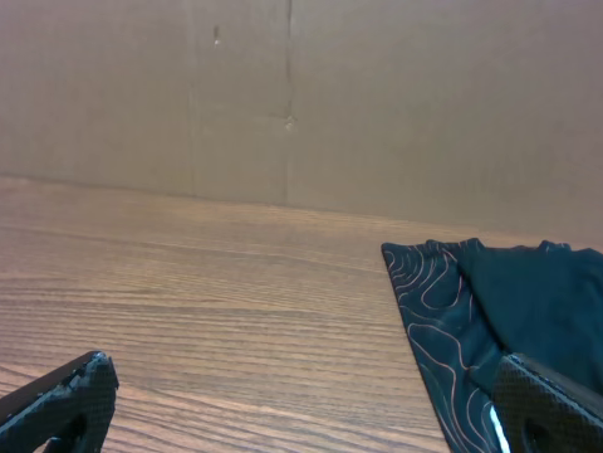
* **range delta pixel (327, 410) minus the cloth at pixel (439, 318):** -0.10 m
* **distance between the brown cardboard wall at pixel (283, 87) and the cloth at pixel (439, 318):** 0.37 m
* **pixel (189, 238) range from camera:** 0.54 m
